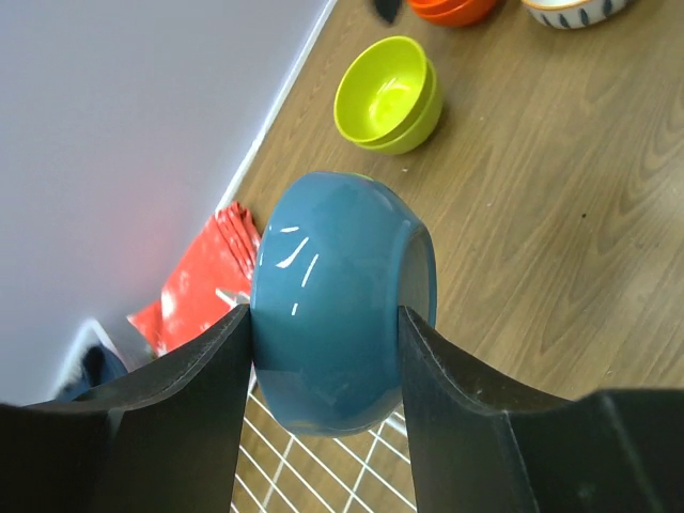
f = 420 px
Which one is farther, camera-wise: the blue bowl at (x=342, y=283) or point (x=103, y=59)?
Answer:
point (x=103, y=59)
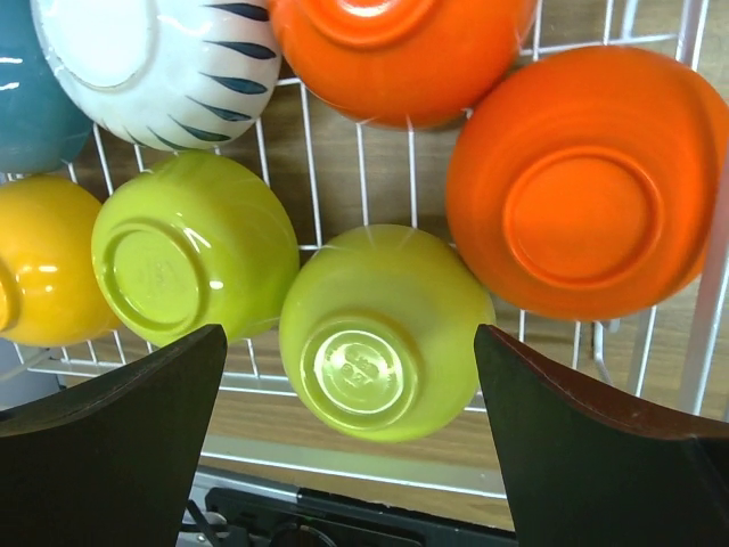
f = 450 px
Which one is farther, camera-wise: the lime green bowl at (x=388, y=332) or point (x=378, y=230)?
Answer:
point (x=378, y=230)
